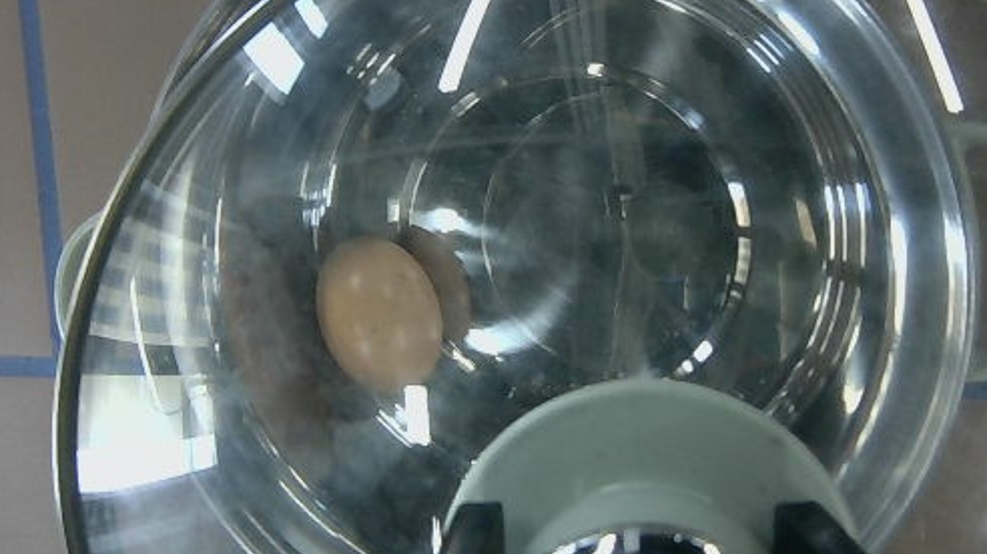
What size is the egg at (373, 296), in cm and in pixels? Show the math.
Physical span: about 4.8 cm
Opposite edges: (358, 240), (400, 388)
Span in the image = sqrt((400 - 358)^2 + (388 - 240)^2) = 154 px
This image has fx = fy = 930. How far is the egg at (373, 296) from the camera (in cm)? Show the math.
Distance from the camera = focal length * physical span / span in the image = 930 * 4.8 / 154 = 29.0 cm
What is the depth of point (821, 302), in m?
0.283
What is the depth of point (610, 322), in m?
0.309
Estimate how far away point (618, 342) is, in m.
0.311
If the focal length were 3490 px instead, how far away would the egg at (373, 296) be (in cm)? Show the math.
Distance from the camera = focal length * physical span / span in the image = 3490 * 4.8 / 154 = 108.8 cm
